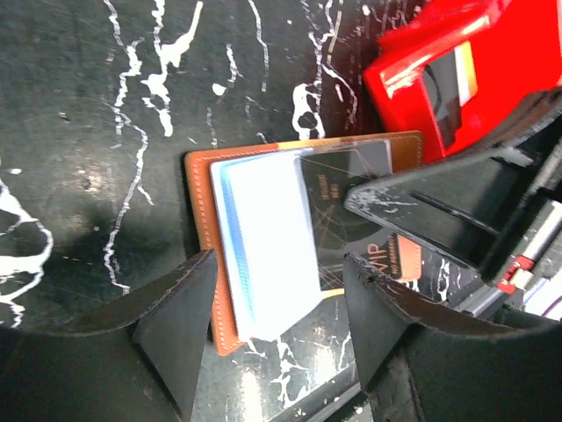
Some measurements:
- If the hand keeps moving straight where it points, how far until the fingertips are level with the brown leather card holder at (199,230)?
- Still 1.8 cm.
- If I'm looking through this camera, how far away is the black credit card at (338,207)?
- It's 20.2 cm away.
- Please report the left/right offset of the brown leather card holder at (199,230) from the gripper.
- Roughly 3.8 cm to the left for the brown leather card holder at (199,230).
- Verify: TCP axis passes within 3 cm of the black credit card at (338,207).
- No.
